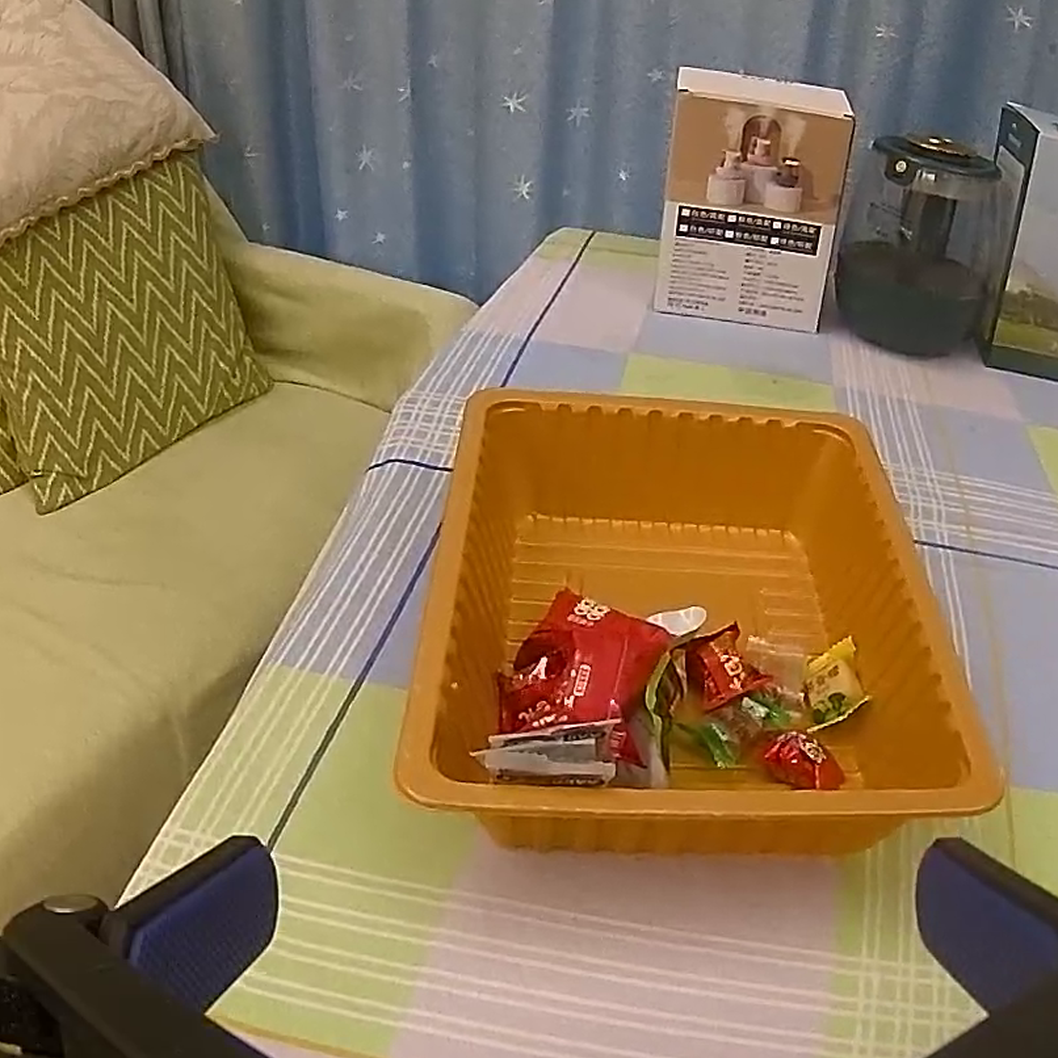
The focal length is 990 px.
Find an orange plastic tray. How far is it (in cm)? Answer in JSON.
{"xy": [704, 435], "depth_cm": 51.2}
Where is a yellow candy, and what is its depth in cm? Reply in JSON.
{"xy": [835, 684], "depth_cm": 42.3}
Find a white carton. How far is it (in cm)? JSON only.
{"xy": [756, 198], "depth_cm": 68.2}
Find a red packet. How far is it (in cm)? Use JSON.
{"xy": [566, 677], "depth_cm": 38.2}
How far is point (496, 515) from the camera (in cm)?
48.2
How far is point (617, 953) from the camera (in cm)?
33.9
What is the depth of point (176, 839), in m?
0.36
